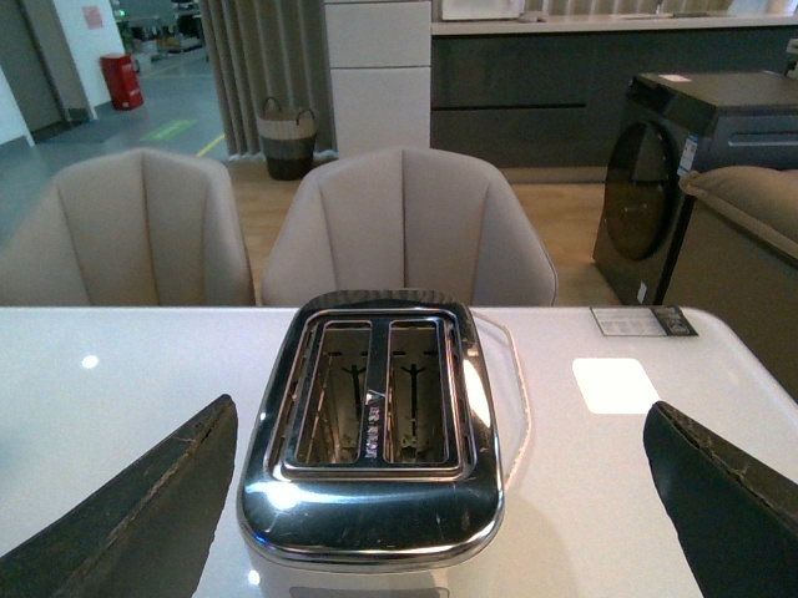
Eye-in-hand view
If the end effector should aim straight at the toaster near <374, 498>, what in-plane move is needed, in centimeters?
Answer:
Depth aside, aligning with the toaster near <374, 498> needs a move of 2.1cm to the left and 15.6cm down.
What is the depth gap between the gripper fingertips and the toaster near <374, 498>, along the approach direction only, in centimeters?
Answer:
The toaster near <374, 498> lies ahead of the gripper tips, along the gripper axis, by 10.4cm.
